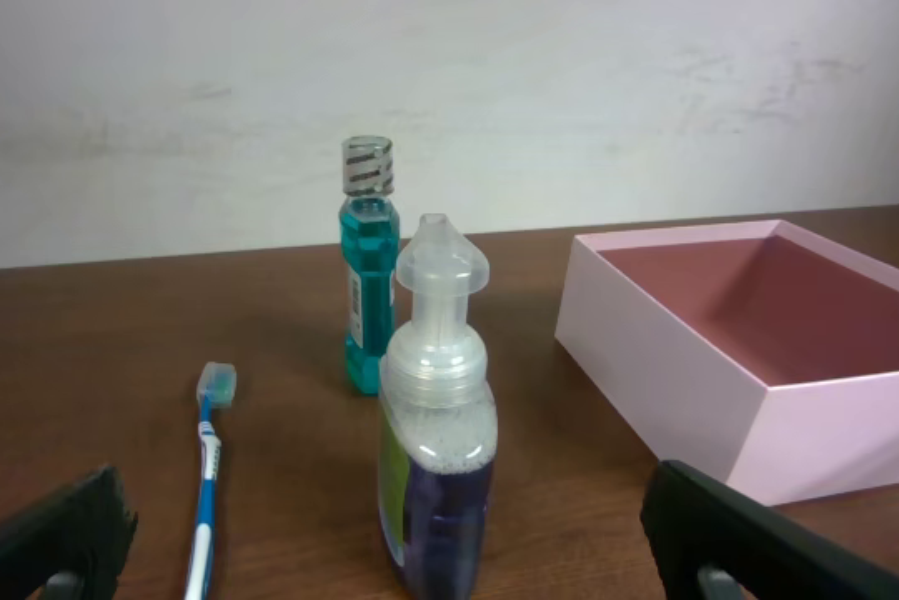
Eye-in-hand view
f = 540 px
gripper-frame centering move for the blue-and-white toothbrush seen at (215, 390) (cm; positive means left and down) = [+12.3, +14.9]
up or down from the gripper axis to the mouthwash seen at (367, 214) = down
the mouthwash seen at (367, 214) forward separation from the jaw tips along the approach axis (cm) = 25.6
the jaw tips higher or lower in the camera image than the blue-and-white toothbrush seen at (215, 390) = lower
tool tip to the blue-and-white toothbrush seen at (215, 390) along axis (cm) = 23.8
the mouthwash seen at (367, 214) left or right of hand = left
